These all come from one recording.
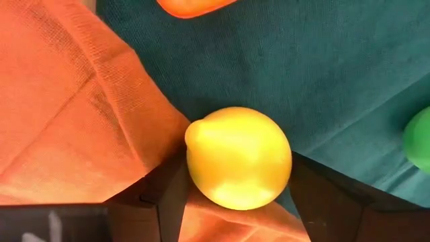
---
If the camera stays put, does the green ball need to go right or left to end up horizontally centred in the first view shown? Left
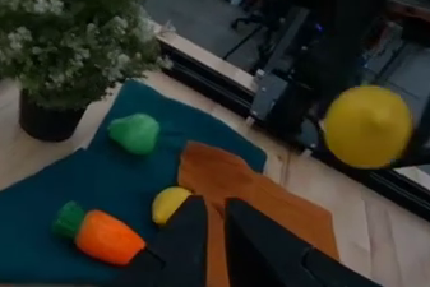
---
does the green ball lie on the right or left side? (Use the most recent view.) Left
